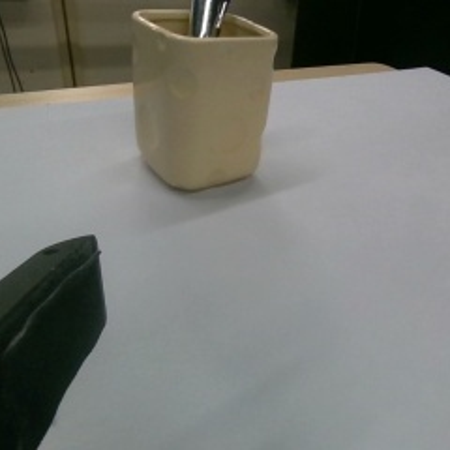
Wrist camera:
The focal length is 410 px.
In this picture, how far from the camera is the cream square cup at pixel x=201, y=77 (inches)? 9.7 in, roughly.
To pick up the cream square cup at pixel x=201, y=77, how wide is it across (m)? My estimate is 0.096 m.
